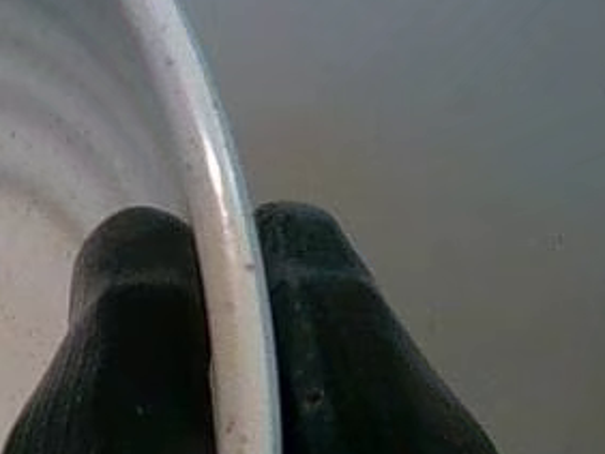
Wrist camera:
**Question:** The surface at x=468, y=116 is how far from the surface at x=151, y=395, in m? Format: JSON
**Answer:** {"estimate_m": 0.429}

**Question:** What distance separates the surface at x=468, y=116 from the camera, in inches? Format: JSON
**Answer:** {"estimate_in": 18.7}

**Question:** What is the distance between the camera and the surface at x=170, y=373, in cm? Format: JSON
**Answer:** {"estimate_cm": 6.4}

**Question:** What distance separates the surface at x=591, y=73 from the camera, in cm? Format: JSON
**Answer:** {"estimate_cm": 45.8}

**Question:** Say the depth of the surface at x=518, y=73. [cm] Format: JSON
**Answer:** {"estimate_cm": 45.6}

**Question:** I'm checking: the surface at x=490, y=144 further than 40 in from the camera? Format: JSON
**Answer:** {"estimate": false}

